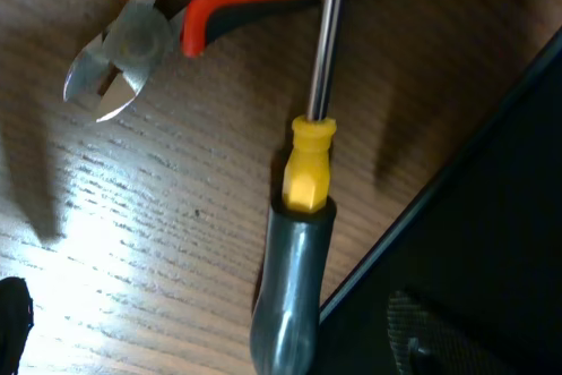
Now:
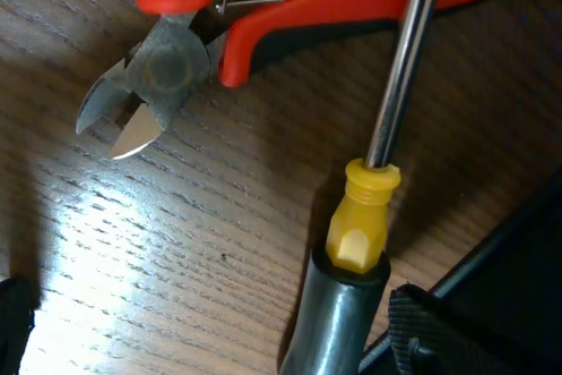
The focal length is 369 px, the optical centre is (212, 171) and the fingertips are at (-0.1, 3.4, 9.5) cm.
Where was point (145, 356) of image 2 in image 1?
[133, 310]
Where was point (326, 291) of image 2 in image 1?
[284, 236]
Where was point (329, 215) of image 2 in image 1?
[283, 168]
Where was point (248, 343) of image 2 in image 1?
[224, 295]
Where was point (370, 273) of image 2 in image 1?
[319, 213]
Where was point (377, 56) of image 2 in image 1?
[312, 28]
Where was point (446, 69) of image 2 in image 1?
[374, 41]
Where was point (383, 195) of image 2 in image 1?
[324, 143]
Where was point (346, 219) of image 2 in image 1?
[295, 167]
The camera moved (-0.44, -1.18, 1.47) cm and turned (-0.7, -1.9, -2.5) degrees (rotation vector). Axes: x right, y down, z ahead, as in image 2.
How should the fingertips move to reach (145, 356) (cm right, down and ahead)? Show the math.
Match in image 1: (133, 310)
Lens distortion: small
Without the rotation = (133, 310) rotated by (0.7, 1.9, 2.5) degrees = (140, 301)
Disparity in y = 301 - 356 = -55 px
Pixels from centre = 301 - 171 = 130 px
Depth = (focal length * move down - pixels from centre * move ahead) / disparity = (369 * (-1.18) - 130 * 1.47) / (-55) = (-435.42 - 191.1) / (-55) = -626.52 / (-55) = 11.4 cm
Right of the camera = (x - centre x) * depth / focal length = (145 - 212) * 11.4 / 369 = -2.1 cm
Down from the camera = (y - centre y) * depth / focal length = (356 - 171) * 11.4 / 369 = 5.7 cm
From the fingertips = (right, down, depth) - fingertips = (-2.1, 5.7, 11.4) - (-0.1, 3.4, 9.5) = (-2.0, 2.3, 1.9) cm
Between the fingers? no
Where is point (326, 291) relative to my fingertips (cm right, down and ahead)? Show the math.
Match in image 1: (284, 236)
Lens distortion: small
Without the rotation = (284, 236) rotated by (0.7, 1.9, 2.5) degrees = (294, 235)
Disparity in y = 235 - 291 = -56 px
Pixels from centre = 235 - 171 = 64 px
Depth = (focal length * move down - pixels from centre * move ahead) / disparity = (369 * (-1.18) - 64 * 1.47) / (-56) = (-435.42 - 94.08) / (-56) = -529.5 / (-56) = 9.5 cm
Right of the camera = (x - centre x) * depth / focal length = (326 - 212) * 9.5 / 369 = 2.9 cm
Down from the camera = (y - centre y) * depth / focal length = (291 - 171) * 9.5 / 369 = 3.1 cm
From the fingertips = (right, down, depth) - fingertips = (2.9, 3.1, 9.5) - (-0.1, 3.4, 9.5) = (3.0, -0.3, 0.0) cm
Between the fingers? maybe
